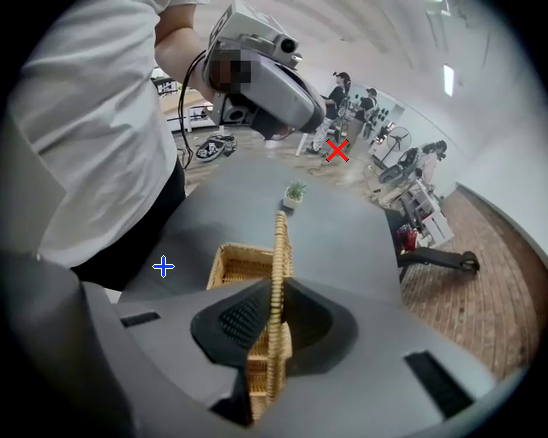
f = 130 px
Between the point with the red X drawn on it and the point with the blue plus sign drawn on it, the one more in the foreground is the point with the blue plus sign drawn on it.
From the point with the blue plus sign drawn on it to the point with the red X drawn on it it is 362 cm.
